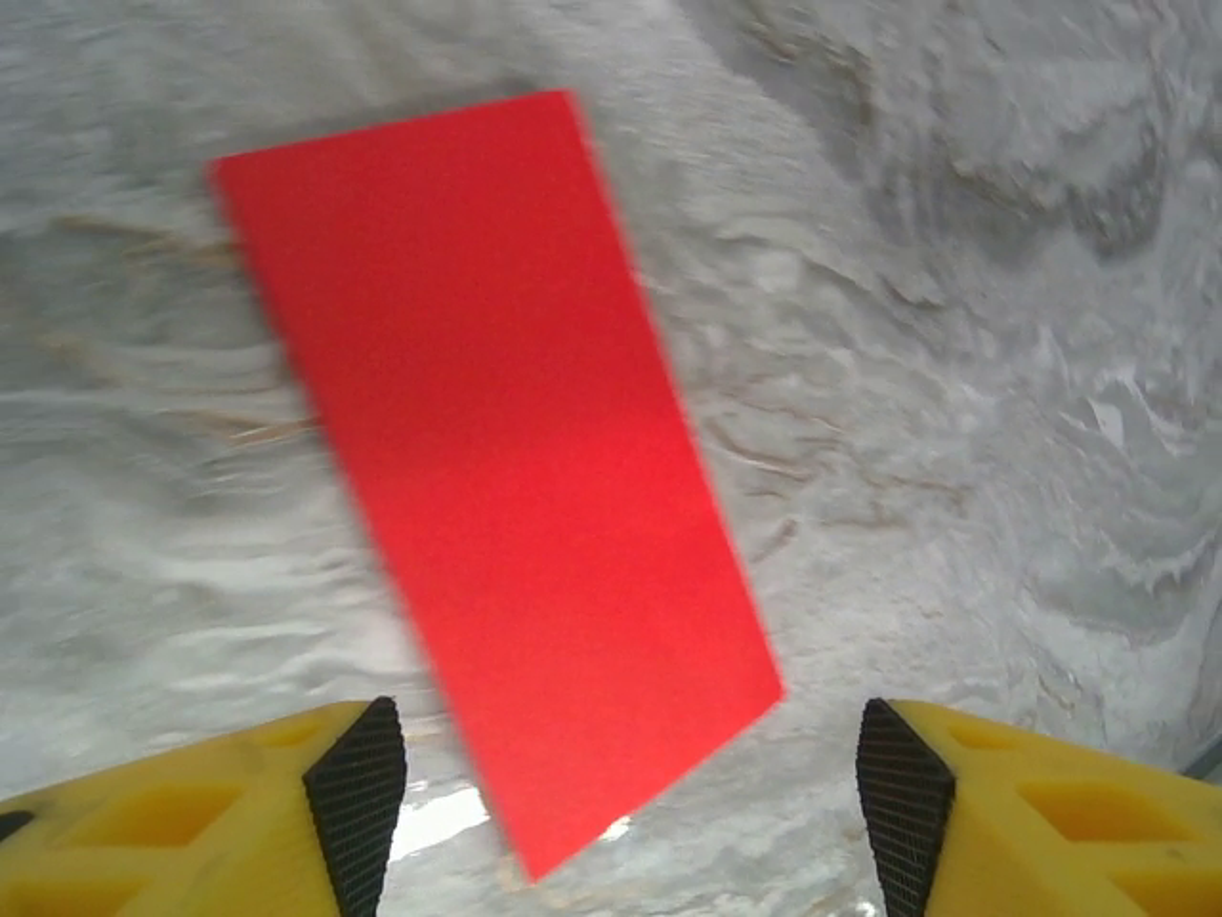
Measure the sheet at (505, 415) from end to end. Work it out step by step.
Actual size ≈ 19.2 cm
Edges: (385, 126), (662, 791)
Size in pixels = √((662 - 385)² + (791 - 126)²) = 720 px
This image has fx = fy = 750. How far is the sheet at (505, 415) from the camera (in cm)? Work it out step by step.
Distance = focal length × actual size / size in pixels = 750 × 19.2 / 720 = 20.0 cm
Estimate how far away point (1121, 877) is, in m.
0.055
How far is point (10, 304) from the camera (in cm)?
14.7
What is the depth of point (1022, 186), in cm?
34.1
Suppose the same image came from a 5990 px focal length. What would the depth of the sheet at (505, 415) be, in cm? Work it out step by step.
Distance = focal length × actual size / size in pixels = 5990 × 19.2 / 720 = 159.7 cm
